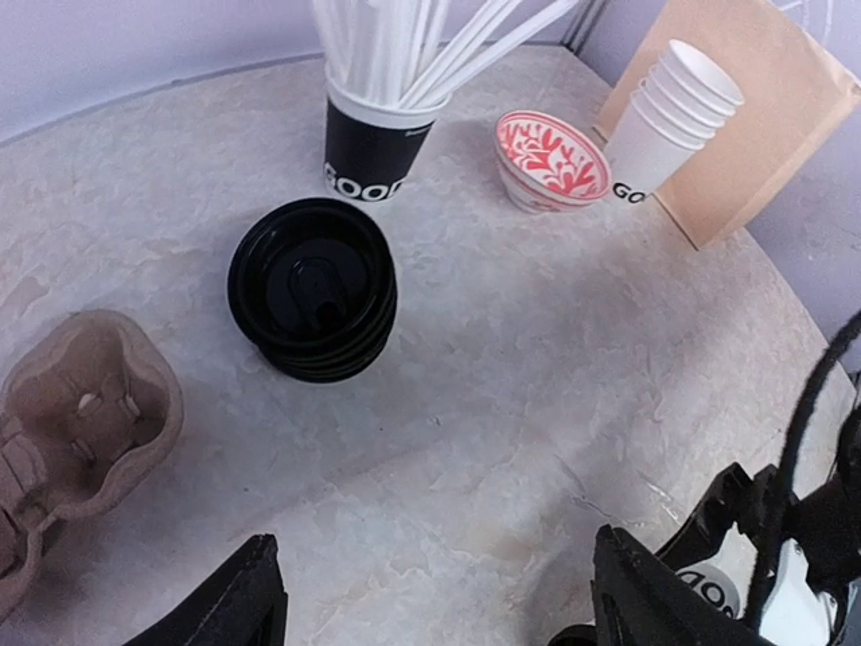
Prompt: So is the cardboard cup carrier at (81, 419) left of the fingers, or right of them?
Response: left

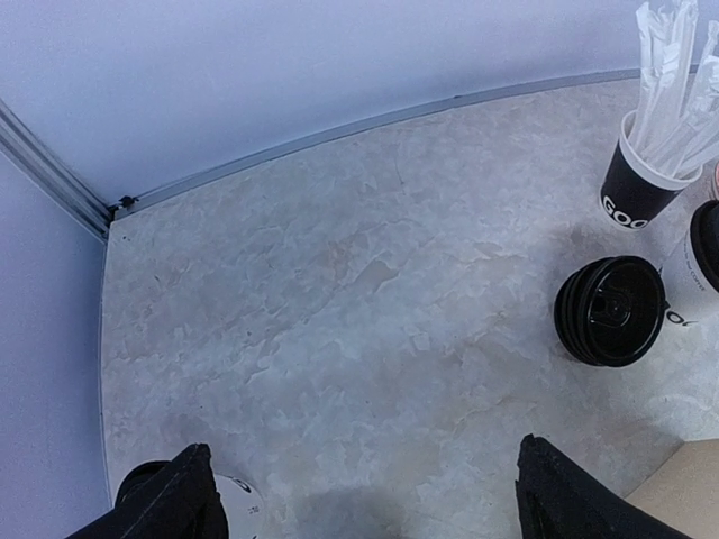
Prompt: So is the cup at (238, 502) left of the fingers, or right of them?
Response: left

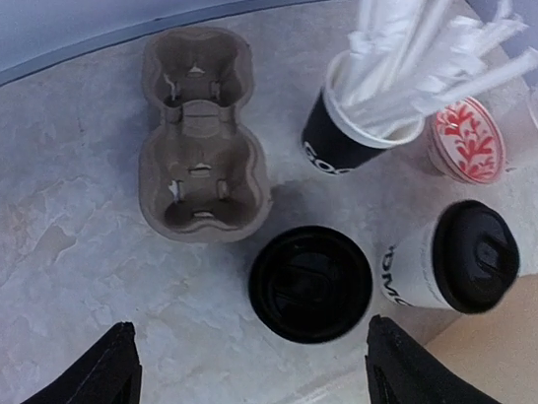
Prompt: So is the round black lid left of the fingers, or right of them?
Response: right

